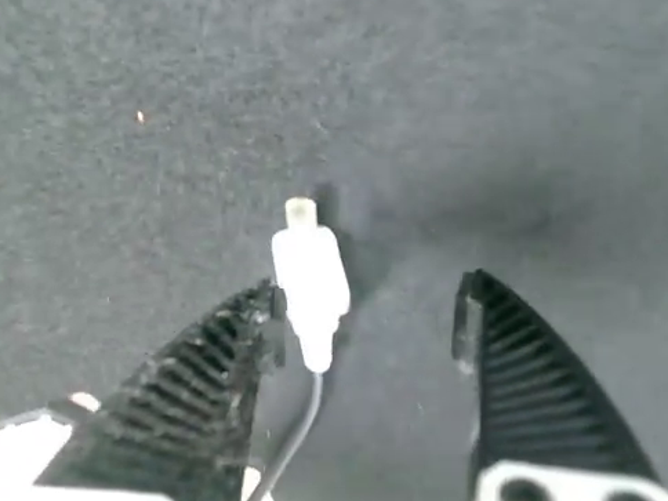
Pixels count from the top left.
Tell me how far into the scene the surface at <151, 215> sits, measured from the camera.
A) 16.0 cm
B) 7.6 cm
A)
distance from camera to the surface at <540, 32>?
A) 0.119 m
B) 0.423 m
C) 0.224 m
A)
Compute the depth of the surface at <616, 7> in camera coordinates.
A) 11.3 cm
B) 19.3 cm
A)
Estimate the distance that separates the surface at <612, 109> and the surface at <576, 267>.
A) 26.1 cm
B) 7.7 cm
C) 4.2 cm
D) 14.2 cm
C)
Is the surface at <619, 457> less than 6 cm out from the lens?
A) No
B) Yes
A)
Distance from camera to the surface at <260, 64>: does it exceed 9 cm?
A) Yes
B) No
A)
